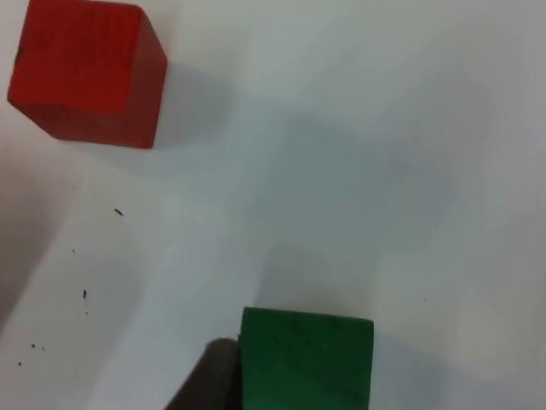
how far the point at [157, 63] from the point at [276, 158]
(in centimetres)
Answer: 7
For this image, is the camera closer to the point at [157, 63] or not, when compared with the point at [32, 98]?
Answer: nope
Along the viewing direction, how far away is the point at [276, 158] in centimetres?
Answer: 28
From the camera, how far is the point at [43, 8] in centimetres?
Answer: 25
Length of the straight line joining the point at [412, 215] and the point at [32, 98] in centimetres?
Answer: 17
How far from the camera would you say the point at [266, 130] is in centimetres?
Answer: 28
